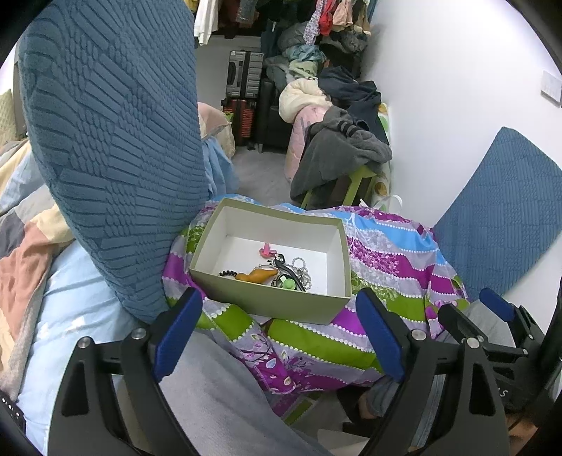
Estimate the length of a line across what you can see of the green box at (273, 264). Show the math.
Actual size ≈ 19.6 cm
Edges: (264, 315), (283, 210)
Size in pixels = √((283 - 264)² + (315 - 210)²) = 107 px
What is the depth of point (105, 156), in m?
0.149
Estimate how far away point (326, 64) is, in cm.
119.2
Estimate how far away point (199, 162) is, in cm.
42.2
